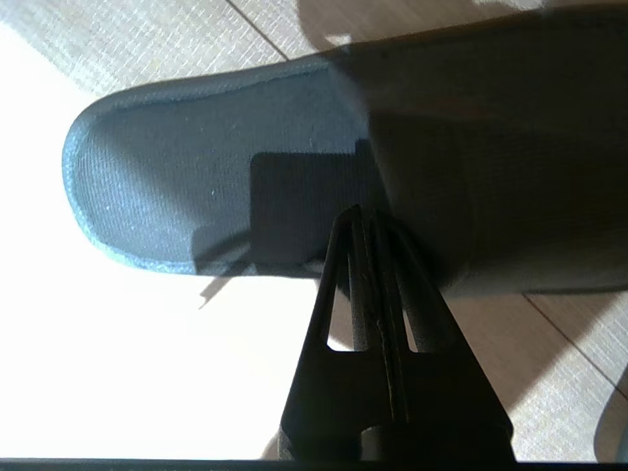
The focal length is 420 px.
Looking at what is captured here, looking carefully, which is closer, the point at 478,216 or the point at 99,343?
the point at 478,216

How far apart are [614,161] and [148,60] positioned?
17.6 cm

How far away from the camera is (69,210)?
191 millimetres

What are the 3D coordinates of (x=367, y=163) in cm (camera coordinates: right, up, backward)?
(2.0, 2.7, -15.5)

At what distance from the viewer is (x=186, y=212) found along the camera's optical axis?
170mm

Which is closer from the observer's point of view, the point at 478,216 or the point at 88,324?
the point at 478,216

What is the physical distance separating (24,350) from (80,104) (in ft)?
0.43

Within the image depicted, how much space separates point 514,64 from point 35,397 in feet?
0.91

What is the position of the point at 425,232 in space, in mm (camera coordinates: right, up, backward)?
(40, 1, -150)

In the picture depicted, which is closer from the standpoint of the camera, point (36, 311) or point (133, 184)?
point (133, 184)

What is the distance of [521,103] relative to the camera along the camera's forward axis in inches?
5.67

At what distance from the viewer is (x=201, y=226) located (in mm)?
171

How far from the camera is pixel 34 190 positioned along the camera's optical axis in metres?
0.19

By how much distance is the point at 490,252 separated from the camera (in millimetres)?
151

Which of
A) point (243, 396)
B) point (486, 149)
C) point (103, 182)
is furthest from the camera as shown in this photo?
point (243, 396)

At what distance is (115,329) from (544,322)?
199 mm

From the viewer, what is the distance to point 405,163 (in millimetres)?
149

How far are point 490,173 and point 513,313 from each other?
0.07 m

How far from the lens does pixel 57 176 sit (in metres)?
0.19

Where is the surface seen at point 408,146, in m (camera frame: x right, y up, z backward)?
(0.034, 0.032, -0.149)

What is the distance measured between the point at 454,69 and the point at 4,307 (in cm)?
23.3

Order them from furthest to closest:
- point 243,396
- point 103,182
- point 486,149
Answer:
point 243,396 > point 103,182 > point 486,149

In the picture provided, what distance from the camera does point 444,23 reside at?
0.483 ft
